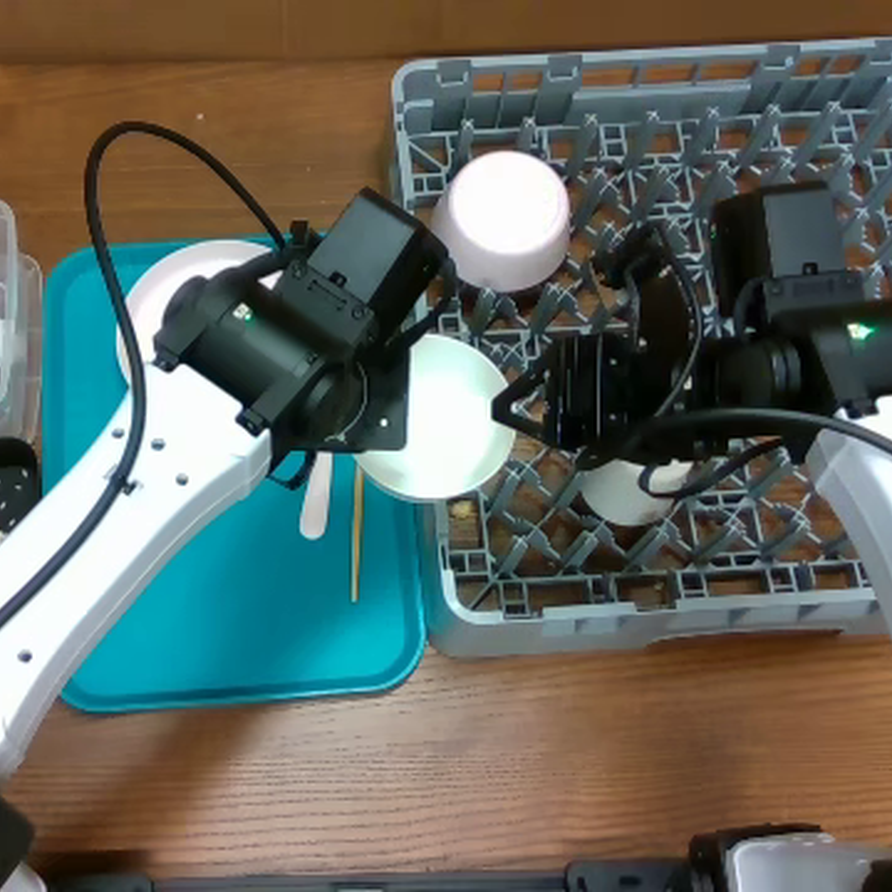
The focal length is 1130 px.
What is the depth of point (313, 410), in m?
0.49
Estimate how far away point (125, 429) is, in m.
0.47
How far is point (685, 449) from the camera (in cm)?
68.6
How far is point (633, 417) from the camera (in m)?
0.65
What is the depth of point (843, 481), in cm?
49.9
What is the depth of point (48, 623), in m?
0.43
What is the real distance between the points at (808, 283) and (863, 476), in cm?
12.4
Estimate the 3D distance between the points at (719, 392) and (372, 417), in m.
0.19
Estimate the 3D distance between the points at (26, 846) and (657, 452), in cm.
41.2
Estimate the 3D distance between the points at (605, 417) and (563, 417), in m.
0.03
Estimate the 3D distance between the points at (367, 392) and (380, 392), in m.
0.007
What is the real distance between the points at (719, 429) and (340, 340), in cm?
24.8
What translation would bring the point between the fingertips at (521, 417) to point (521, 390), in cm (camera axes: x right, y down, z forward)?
-0.8, -1.6, -4.2
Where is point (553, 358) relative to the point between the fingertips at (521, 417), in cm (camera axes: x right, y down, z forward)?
0.4, -3.3, -7.6
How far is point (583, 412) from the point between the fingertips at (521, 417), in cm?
8.7
